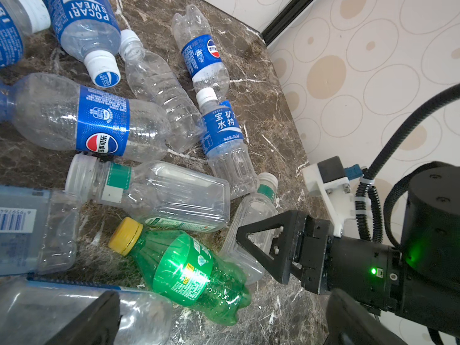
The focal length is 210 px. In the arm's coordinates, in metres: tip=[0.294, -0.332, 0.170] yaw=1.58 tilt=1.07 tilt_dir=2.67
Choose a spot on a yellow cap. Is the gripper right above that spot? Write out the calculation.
Yellow cap: pixel (126, 237)
Where the gripper would land: (133, 297)
Gap right in the image ~ -0.013 m
Gap up in the image ~ 0.045 m
Image right, in the arm's axes = (cos(yaw), sin(yaw)) = (cos(1.58), sin(1.58)) = (-0.009, 1.000)
Image up, in the arm's axes = (-sin(yaw), cos(yaw)) = (-1.000, -0.009)
Move = gap right * image right + gap up * image up = -0.013 * (-0.009, 1.000) + 0.045 * (-1.000, -0.009) = (-0.045, -0.013) m
Target = tip + move = (0.294, -0.332) + (-0.045, -0.013) = (0.249, -0.345) m
Distance to move = sqrt((-0.045)**2 + (-0.013)**2) = 0.047 m
Lined up (within 0.02 m)? 0.047 >= 0.02, so no
